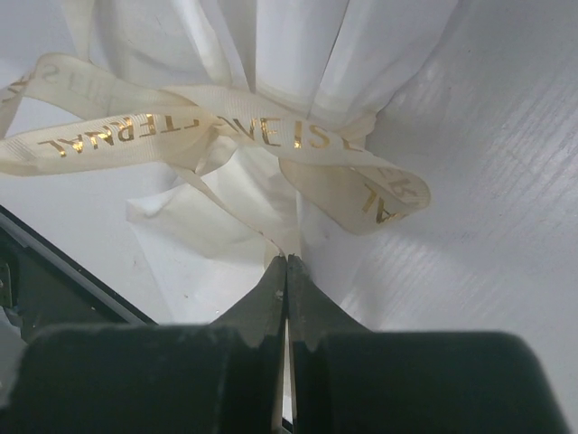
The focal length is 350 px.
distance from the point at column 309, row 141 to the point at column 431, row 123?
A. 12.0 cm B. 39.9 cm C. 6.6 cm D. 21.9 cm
C. 6.6 cm
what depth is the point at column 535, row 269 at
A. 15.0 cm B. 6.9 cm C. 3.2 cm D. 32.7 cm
A. 15.0 cm
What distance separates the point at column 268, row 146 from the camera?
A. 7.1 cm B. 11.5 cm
B. 11.5 cm
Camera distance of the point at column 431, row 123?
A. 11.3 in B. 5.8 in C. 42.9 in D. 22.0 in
B. 5.8 in
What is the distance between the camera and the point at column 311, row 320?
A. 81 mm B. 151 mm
A. 81 mm
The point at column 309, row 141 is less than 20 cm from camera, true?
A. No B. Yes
B. Yes
